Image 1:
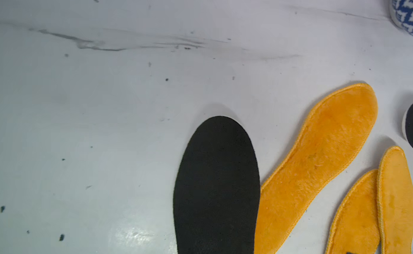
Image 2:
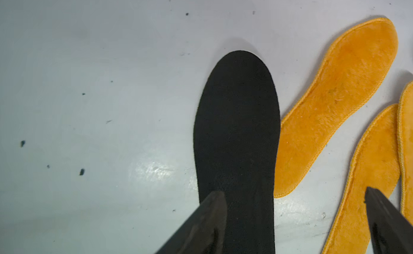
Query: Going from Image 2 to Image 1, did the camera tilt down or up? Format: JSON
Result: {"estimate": "up"}
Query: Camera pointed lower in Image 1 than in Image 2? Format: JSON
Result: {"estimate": "no"}
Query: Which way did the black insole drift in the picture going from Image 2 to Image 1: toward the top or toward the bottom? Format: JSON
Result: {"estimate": "toward the bottom"}
